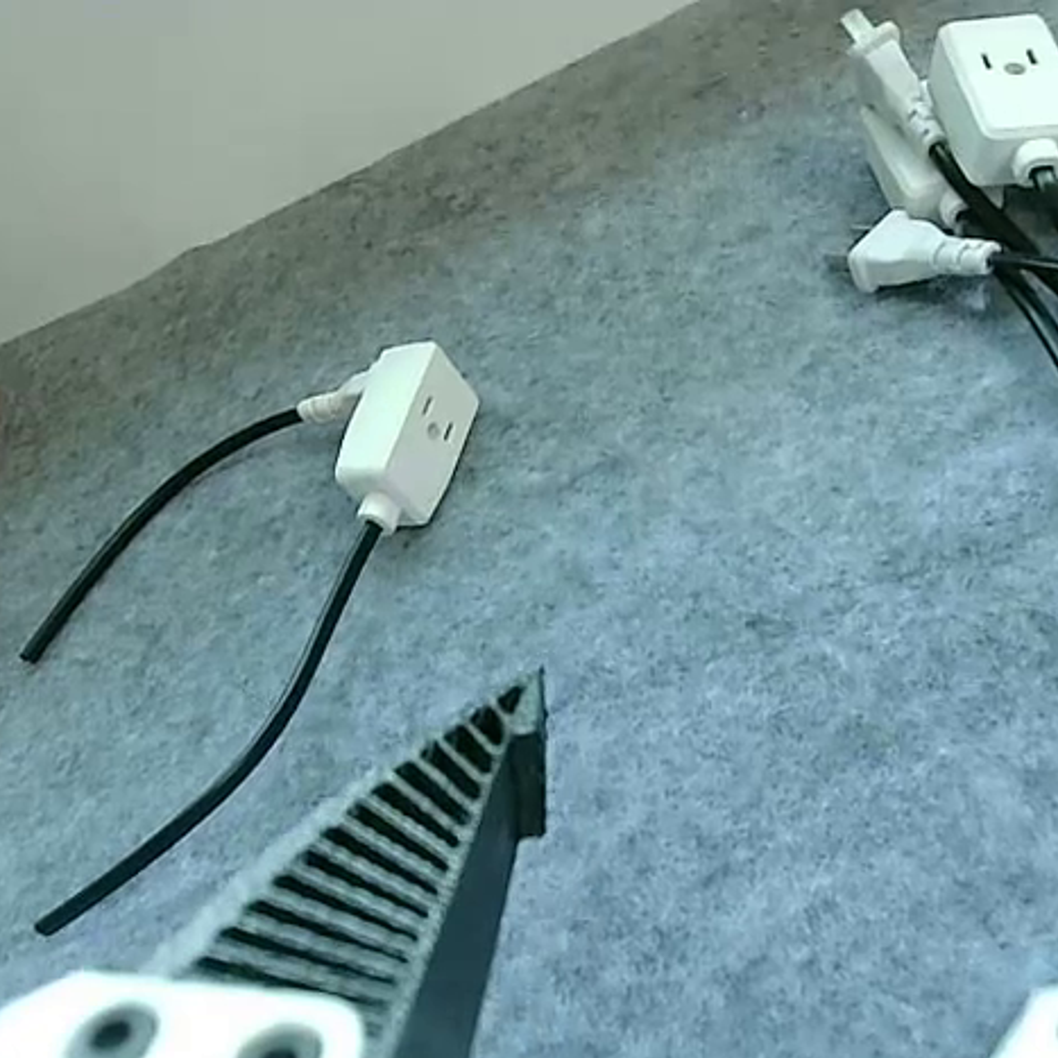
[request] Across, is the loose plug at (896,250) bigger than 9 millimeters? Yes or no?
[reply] yes
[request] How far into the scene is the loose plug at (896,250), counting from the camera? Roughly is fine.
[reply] approximately 32 centimeters
